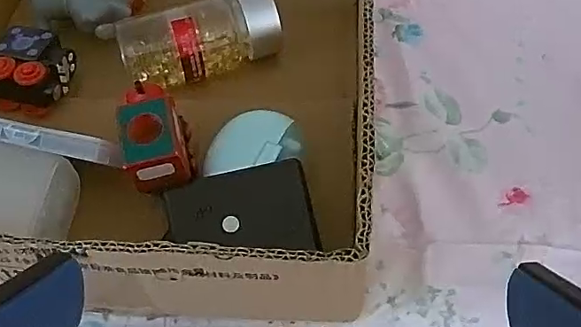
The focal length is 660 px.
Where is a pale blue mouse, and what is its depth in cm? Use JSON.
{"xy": [252, 142], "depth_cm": 33.1}
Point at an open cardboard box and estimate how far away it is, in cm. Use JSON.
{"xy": [365, 70], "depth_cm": 31.1}
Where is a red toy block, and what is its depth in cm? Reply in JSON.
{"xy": [151, 137], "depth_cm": 31.5}
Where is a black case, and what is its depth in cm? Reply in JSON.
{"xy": [245, 206], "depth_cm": 30.6}
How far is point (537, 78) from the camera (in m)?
0.401
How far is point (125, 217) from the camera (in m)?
0.338
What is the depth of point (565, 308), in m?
0.108
